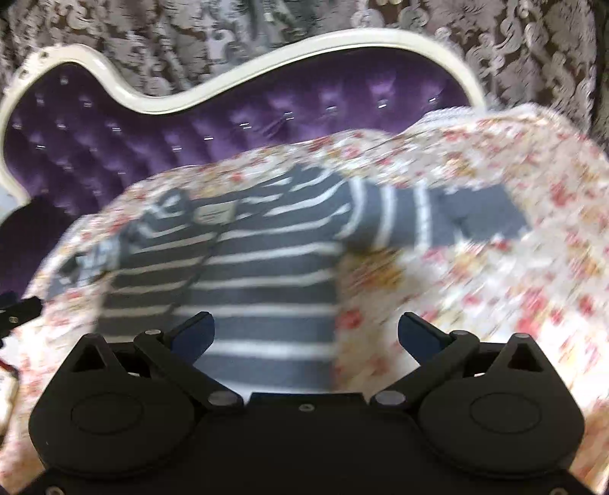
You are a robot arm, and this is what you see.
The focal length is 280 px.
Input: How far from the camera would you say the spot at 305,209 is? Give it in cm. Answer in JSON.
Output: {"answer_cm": 35.5}
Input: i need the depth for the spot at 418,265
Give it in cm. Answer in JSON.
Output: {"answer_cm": 26.5}
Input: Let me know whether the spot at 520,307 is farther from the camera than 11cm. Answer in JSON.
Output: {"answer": true}
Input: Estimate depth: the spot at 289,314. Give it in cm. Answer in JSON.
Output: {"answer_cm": 24.8}
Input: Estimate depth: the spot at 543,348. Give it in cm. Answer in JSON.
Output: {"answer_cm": 17.1}
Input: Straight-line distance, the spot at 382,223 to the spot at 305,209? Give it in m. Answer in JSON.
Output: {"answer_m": 0.102}
